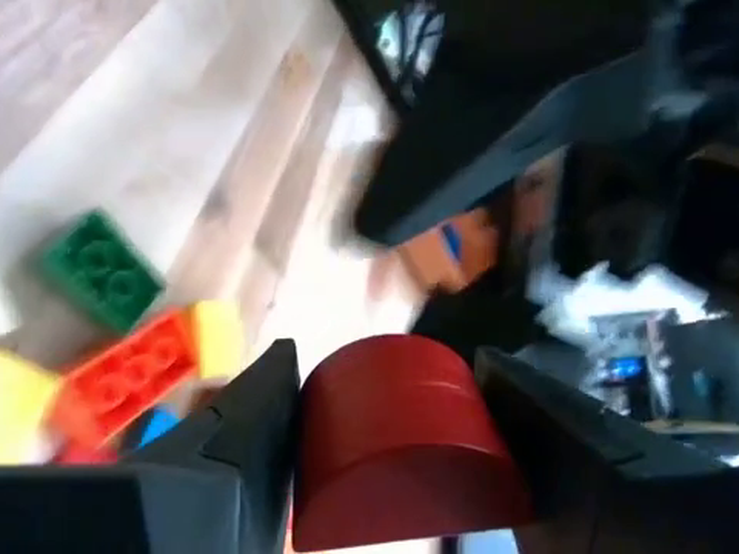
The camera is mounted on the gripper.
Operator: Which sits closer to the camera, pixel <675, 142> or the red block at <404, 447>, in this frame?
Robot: the red block at <404, 447>
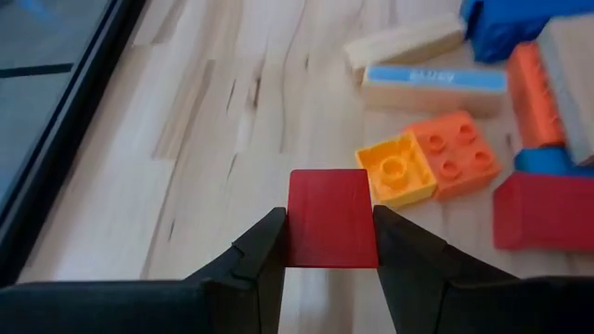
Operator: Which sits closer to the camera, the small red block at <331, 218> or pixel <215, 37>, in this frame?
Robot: the small red block at <331, 218>
